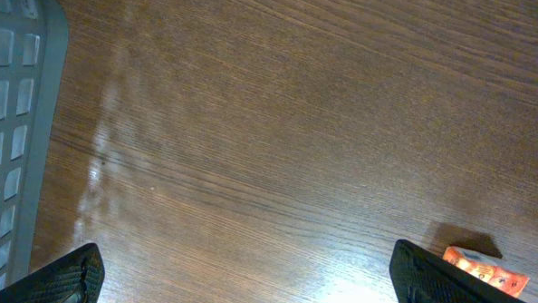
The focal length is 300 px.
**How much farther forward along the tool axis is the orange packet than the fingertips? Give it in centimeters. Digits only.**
10.3

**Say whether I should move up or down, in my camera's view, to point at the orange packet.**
down

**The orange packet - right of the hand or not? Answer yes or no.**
Yes

